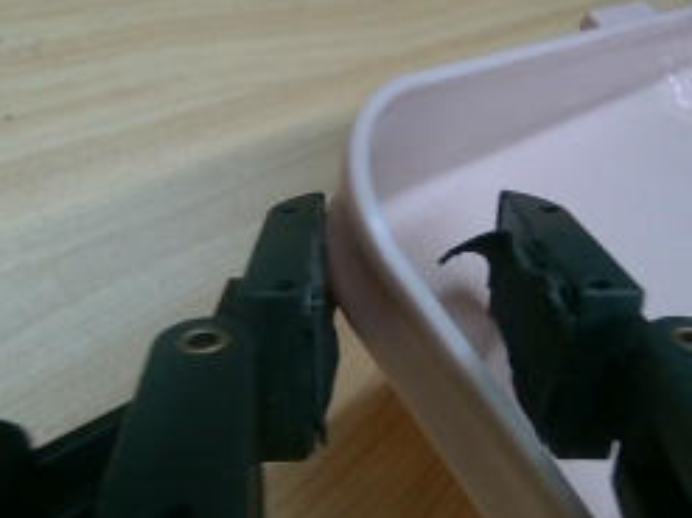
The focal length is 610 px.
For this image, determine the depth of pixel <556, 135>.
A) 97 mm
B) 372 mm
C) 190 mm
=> C
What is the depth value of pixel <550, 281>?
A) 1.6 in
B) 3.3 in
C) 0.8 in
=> B
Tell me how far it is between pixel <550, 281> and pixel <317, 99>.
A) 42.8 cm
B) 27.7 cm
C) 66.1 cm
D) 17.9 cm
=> D
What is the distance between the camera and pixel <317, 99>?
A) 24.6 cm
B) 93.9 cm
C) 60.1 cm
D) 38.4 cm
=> A
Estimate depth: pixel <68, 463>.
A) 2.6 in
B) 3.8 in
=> A
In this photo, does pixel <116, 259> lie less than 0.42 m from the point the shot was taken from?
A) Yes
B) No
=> A
